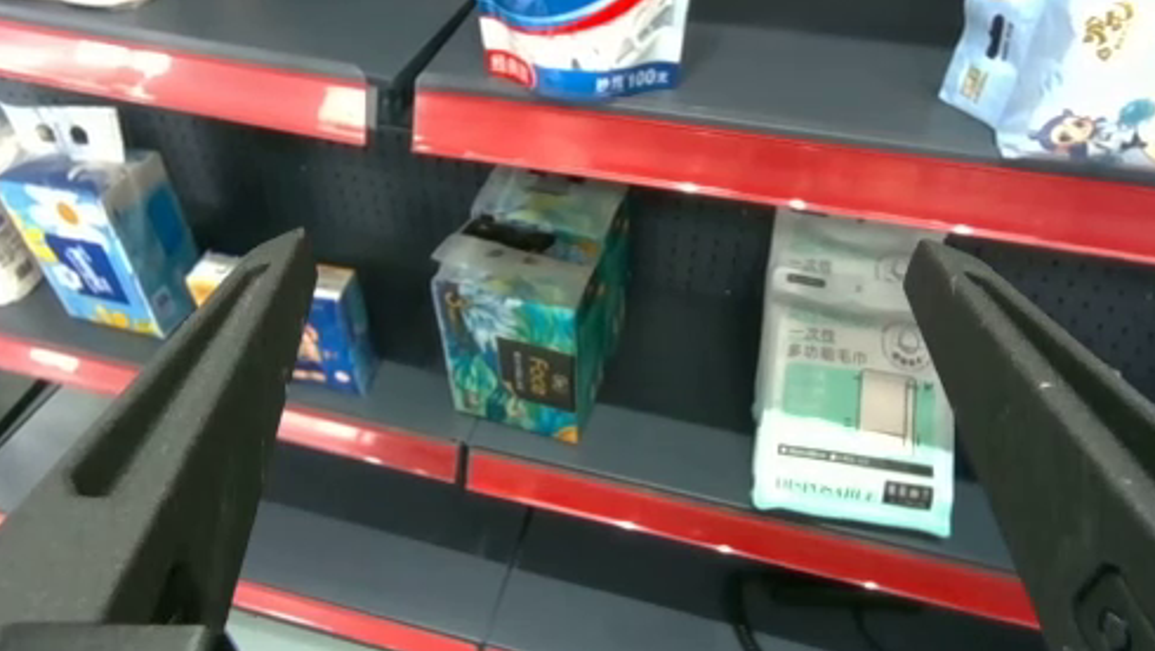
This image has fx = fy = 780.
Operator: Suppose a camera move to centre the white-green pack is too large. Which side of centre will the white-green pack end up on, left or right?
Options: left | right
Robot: left
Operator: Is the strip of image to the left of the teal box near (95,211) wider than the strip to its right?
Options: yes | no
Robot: no
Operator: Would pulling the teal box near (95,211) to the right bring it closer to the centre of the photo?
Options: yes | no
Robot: yes
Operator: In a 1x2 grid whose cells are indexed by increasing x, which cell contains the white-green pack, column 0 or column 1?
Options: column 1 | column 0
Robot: column 1
